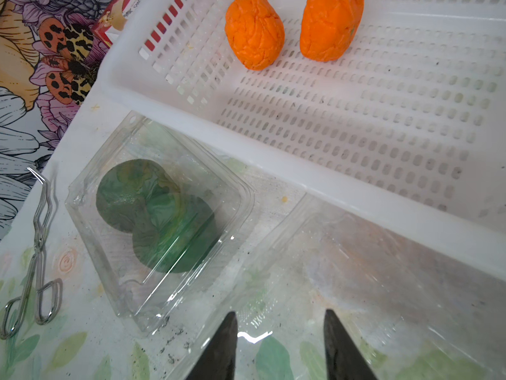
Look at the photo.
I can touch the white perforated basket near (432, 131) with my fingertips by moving 13 cm right, 5 cm up and 13 cm forward.
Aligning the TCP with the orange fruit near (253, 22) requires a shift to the left.
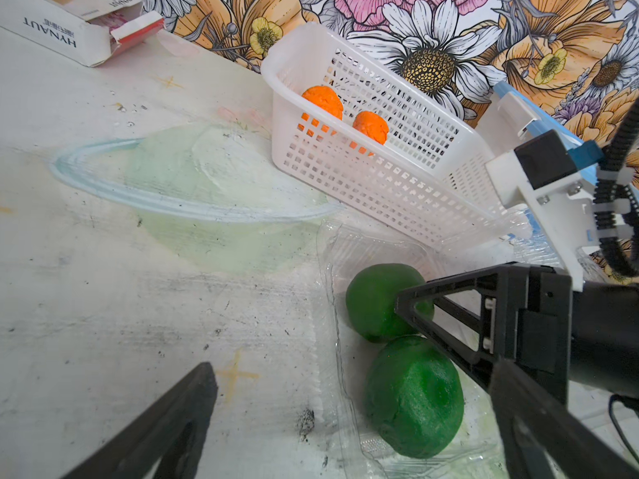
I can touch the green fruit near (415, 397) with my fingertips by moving 4 cm right, 10 cm down and 6 cm forward.
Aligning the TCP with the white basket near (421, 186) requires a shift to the right.
